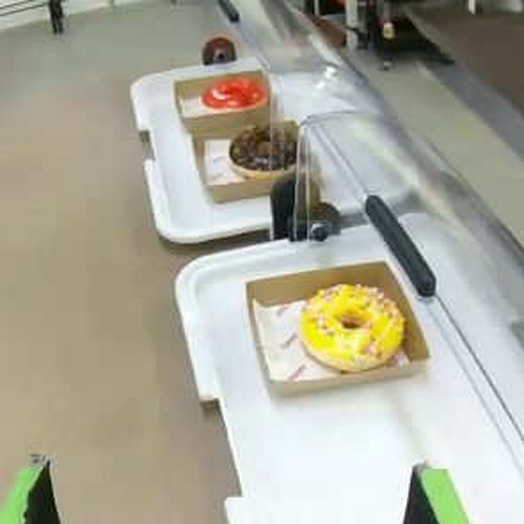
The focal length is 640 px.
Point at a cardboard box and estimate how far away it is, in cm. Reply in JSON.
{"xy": [288, 288], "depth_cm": 62.3}
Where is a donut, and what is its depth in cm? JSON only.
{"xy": [350, 324], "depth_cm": 57.2}
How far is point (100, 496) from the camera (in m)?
0.51
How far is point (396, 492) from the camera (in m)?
0.47
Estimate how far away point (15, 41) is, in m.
3.86
